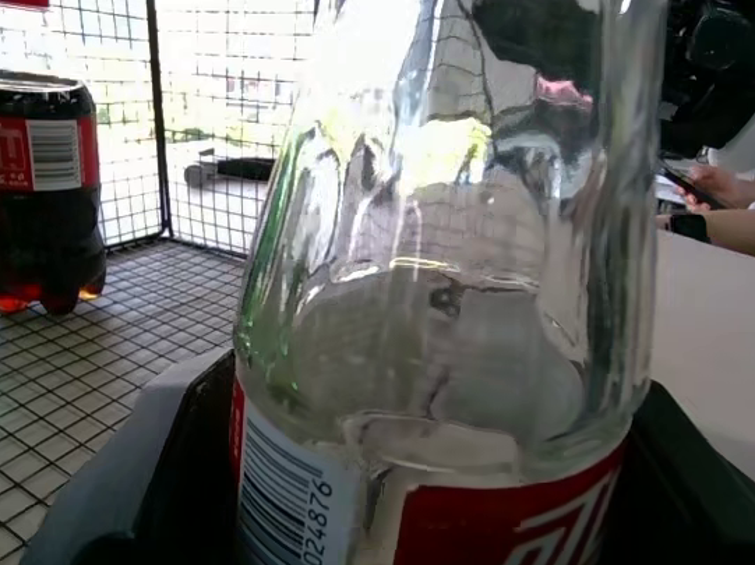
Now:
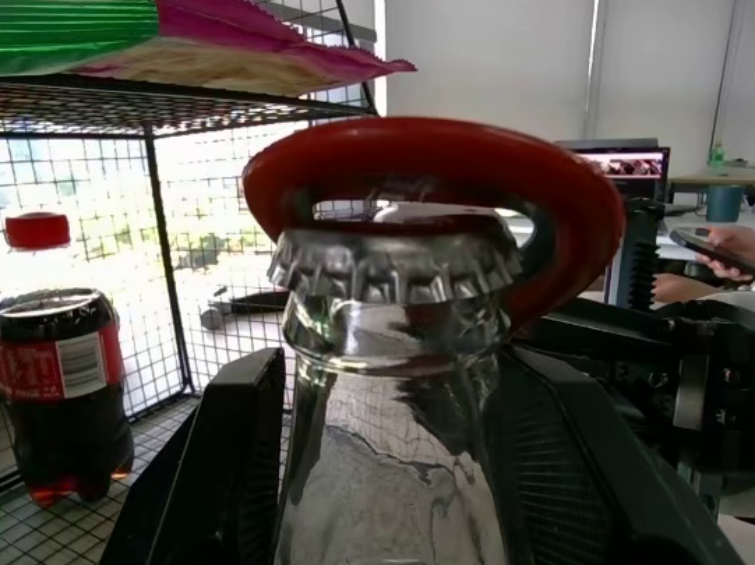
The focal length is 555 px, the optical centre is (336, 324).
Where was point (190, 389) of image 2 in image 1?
[169, 233]
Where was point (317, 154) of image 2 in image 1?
moved
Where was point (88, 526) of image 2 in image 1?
[51, 336]
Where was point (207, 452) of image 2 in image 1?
on the gripper
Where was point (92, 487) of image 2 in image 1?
[58, 301]
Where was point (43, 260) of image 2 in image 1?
[16, 20]
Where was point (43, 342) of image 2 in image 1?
[12, 118]
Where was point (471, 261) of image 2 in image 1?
moved
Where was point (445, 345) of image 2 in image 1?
moved
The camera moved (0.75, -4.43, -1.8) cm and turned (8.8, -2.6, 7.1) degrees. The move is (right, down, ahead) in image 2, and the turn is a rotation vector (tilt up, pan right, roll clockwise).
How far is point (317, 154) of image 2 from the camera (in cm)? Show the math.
Match in image 1: it moved, so can't triangulate
Estimated depth ~ 6.7 cm
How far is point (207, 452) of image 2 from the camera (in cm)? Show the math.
Match in image 1: it moves with the camera, so can't triangulate
Estimated depth ~ 7.1 cm
